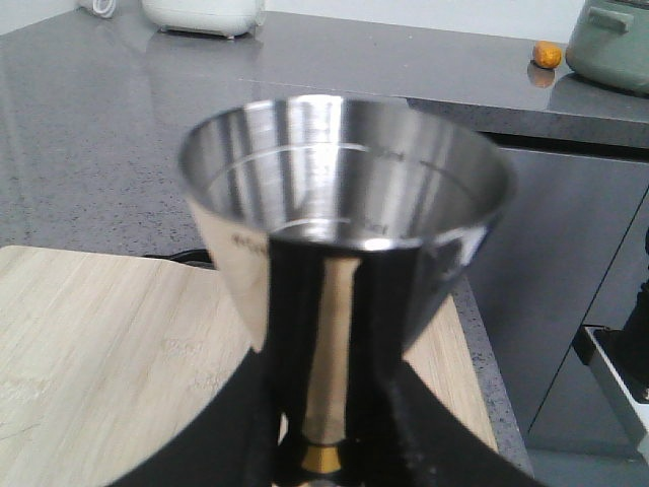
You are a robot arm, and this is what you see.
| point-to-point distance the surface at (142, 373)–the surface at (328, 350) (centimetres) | 19.5 |
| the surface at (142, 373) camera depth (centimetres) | 23.4 |
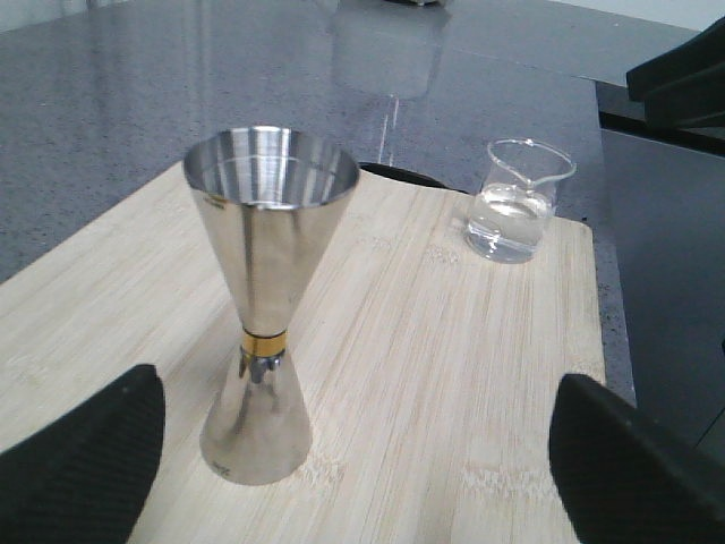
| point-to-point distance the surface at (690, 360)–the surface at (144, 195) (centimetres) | 96.9 |
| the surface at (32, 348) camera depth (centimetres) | 22.8 |
